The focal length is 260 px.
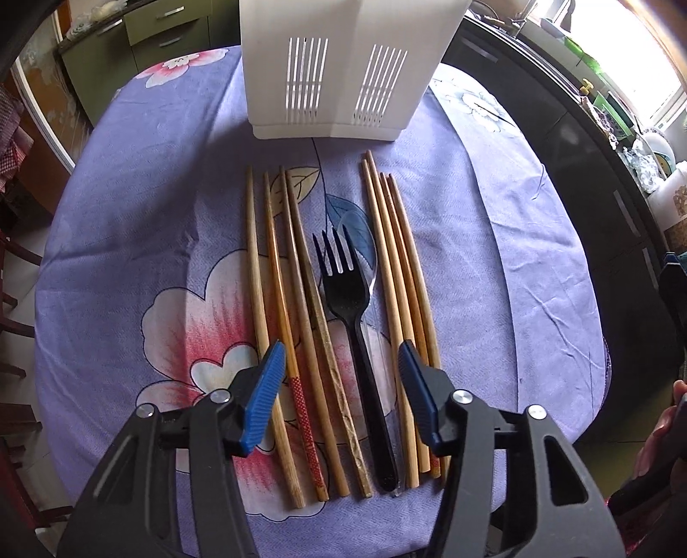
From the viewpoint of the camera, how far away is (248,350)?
0.467ft

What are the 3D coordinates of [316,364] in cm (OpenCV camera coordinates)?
(-1.4, 4.6, 14.3)

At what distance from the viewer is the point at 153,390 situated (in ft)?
0.399

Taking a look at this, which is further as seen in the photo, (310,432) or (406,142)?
(406,142)

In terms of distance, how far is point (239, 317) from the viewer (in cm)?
14.7

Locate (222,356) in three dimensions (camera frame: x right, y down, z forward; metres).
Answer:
(-0.069, 0.044, 0.138)

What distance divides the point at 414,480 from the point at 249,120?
0.278 metres

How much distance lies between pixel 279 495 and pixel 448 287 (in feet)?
0.580

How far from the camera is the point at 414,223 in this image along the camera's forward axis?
0.189 metres

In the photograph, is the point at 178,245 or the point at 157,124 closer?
the point at 178,245

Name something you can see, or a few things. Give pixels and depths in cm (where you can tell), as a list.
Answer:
- black plastic fork (356, 338): 14.8 cm
- red-patterned chopstick (300, 404): 13.3 cm
- clear plastic spoon (365, 253)
- white utensil holder (338, 72): 13.7 cm
- purple floral tablecloth (128, 240): 14.6 cm

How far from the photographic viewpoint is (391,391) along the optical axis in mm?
147

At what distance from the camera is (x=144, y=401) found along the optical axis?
0.386 ft

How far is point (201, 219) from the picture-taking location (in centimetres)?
16.0

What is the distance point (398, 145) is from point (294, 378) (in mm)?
209

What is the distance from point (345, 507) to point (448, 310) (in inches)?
5.86

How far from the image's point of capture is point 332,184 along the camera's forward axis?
186 millimetres

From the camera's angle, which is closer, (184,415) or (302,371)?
(184,415)
